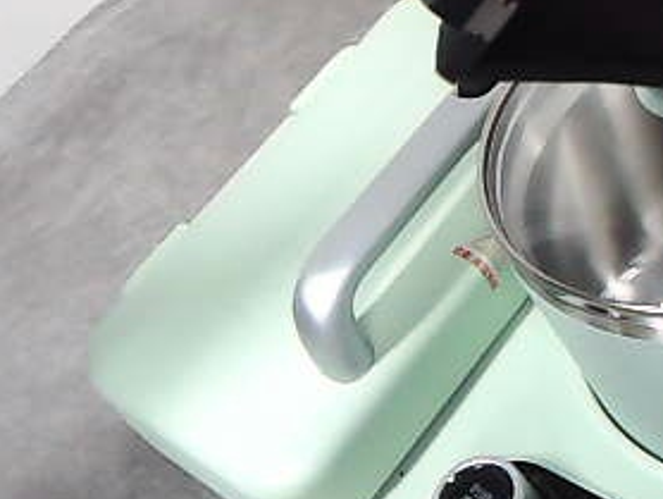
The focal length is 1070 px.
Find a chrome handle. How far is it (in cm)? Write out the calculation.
Position in the image: (332, 335)
Edge pixels: (314, 365), (432, 111)
Apparent size = √((432 − 314)² + (365 − 111)²) = 280 px
True size ≈ 10.3 cm
Depth = focal length × true size / apparent size = 1070 × 10.3 / 280 = 39.4 cm
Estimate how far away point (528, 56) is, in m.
0.279
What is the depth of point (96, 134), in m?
0.781
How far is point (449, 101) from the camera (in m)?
0.396
